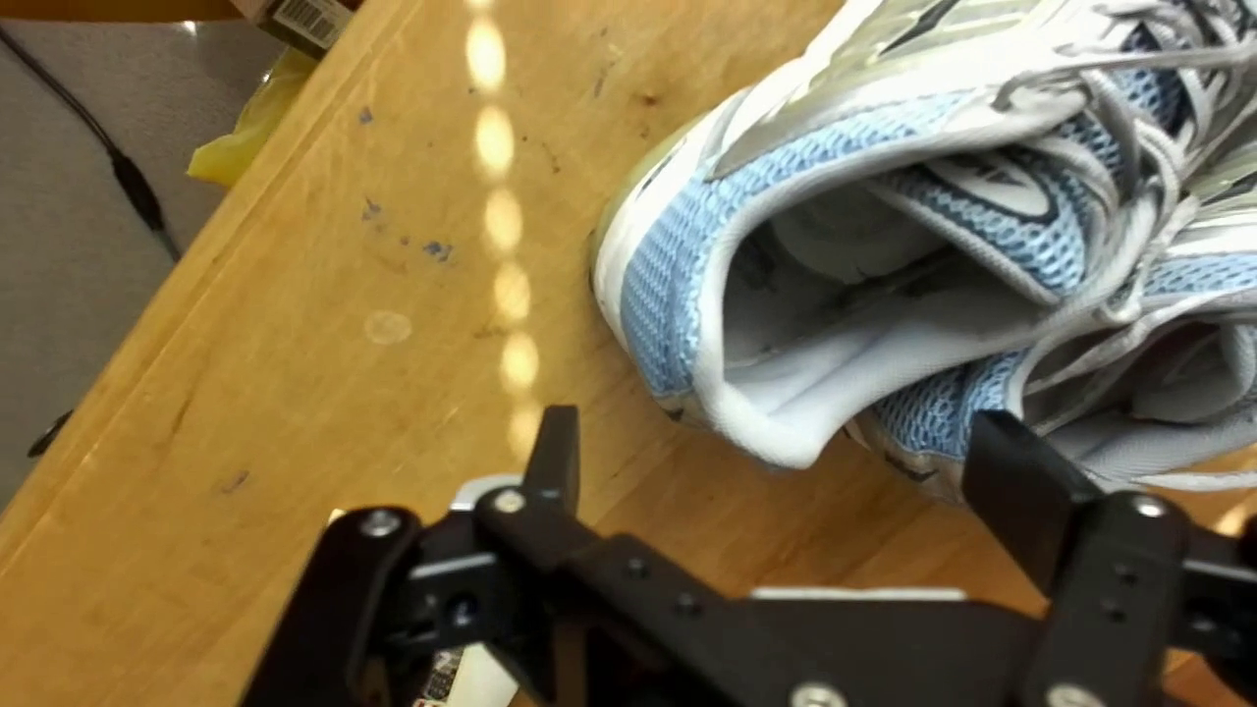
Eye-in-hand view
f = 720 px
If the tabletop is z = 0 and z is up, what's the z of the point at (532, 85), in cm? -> Its height is 0.0 cm.
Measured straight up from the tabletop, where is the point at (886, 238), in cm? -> Its height is 6.2 cm.
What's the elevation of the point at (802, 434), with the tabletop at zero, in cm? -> It's 10.0 cm up.
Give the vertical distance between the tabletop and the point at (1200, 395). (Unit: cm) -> It's 9.6 cm up.
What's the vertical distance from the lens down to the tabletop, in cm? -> It's 26.4 cm up.
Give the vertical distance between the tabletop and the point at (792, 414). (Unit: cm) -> It's 9.4 cm up.
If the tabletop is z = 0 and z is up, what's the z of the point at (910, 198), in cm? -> Its height is 9.5 cm.
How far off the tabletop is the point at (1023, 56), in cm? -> It's 9.2 cm up.
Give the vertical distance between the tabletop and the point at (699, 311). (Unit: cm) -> Its height is 9.5 cm.
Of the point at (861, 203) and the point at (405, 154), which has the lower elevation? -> The point at (405, 154) is lower.
